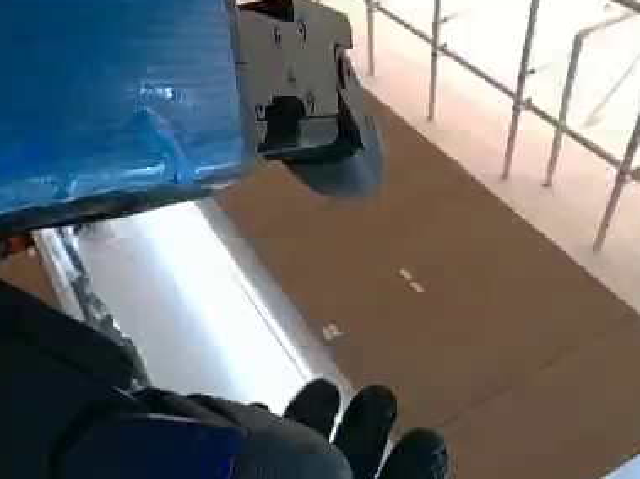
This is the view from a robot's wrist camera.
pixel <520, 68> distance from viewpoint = 305 centimetres
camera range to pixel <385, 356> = 217 centimetres
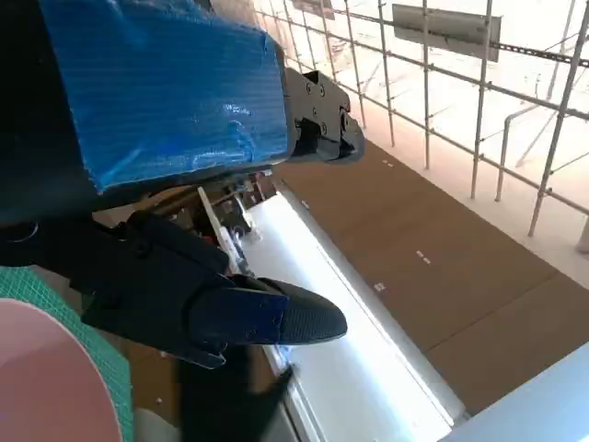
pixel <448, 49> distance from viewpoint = 273 centimetres
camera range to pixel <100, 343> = 56 centimetres
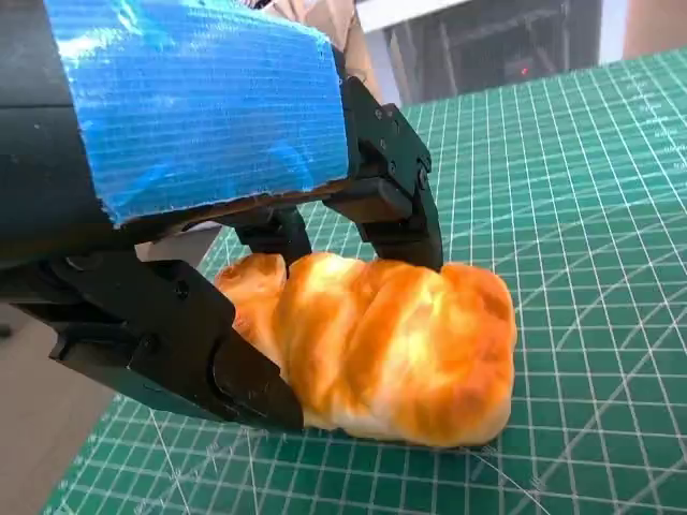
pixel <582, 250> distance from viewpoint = 17 centimetres
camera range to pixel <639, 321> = 14 centimetres
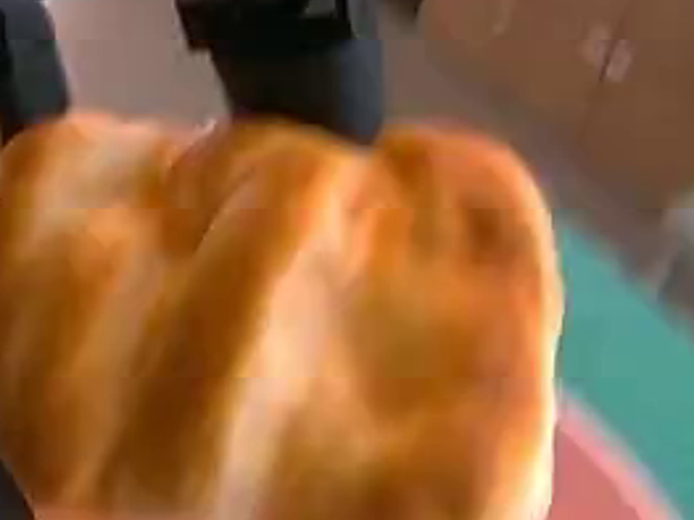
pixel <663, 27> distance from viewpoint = 192 centimetres
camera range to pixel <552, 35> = 214 centimetres
